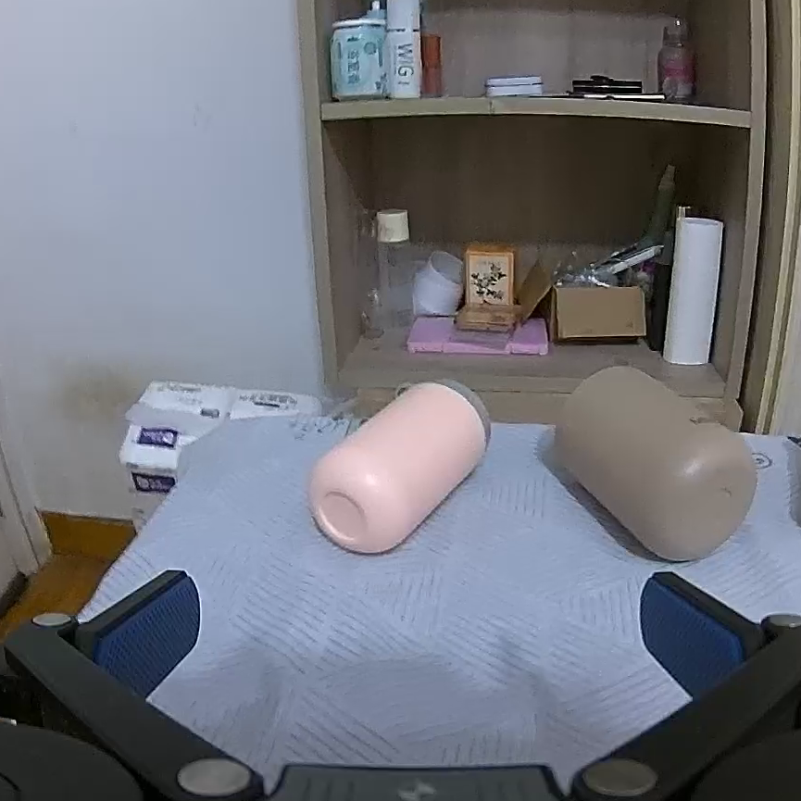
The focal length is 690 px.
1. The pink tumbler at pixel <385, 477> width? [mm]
Approximately 57 mm.
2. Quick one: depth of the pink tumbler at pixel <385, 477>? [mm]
Approximately 335 mm.
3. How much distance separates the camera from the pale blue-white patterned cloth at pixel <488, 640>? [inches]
Approximately 11.7 in.
